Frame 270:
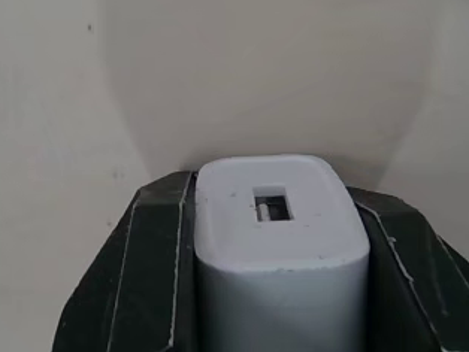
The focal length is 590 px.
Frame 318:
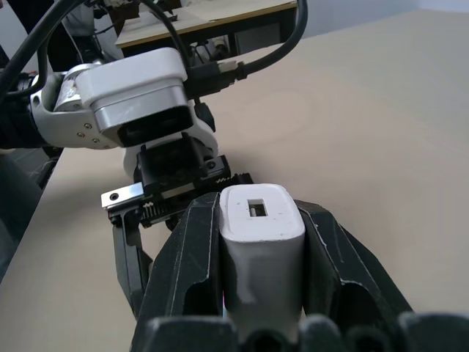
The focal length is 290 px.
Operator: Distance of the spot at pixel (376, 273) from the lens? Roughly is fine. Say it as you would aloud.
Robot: six centimetres
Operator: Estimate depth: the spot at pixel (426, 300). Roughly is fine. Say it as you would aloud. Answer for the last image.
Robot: fifteen centimetres
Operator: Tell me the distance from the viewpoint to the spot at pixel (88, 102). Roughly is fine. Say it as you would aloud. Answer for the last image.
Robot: twelve centimetres
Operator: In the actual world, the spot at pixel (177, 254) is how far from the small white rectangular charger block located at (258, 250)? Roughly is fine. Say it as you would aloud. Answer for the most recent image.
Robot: two centimetres
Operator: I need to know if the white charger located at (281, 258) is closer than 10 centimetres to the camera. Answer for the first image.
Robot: yes
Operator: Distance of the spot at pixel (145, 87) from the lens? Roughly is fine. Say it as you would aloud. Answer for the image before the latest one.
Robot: ten centimetres
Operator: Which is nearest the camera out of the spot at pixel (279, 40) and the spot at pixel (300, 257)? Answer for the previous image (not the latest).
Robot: the spot at pixel (300, 257)
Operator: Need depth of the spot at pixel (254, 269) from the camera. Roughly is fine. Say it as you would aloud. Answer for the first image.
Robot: seven centimetres
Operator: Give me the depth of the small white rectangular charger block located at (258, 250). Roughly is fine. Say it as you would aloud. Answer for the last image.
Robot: seven centimetres
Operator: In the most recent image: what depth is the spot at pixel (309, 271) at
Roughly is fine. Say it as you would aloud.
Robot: seven centimetres
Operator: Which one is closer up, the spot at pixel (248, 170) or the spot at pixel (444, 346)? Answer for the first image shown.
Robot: the spot at pixel (444, 346)
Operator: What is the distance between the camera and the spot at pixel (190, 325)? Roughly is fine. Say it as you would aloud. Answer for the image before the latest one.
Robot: six centimetres
